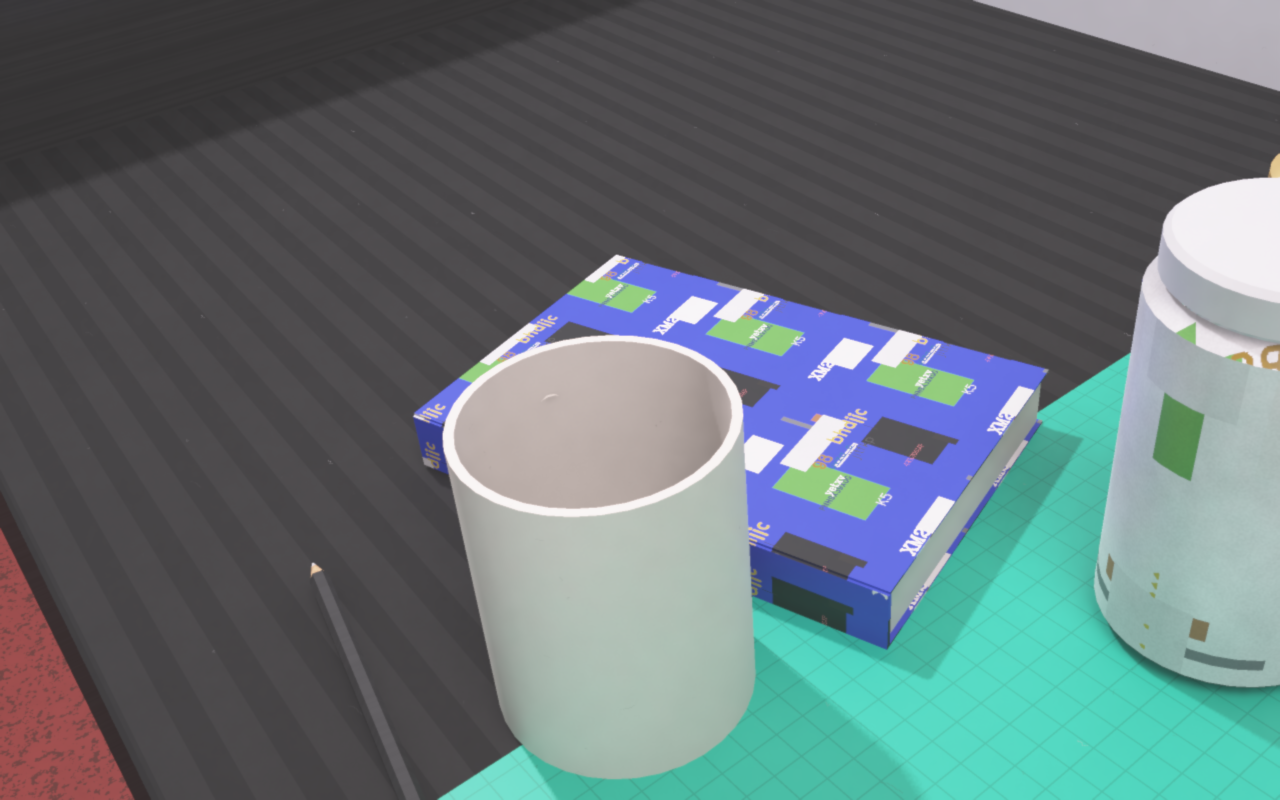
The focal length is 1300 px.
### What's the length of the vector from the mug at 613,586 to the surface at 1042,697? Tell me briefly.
Somewhere around 153mm.

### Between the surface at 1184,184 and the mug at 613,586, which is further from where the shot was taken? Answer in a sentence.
The surface at 1184,184 is the farther one.

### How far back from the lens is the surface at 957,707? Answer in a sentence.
It's roughly 411mm from the lens.

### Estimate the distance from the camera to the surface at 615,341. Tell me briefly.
Looks like 405mm.

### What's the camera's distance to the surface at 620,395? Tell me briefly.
417mm.

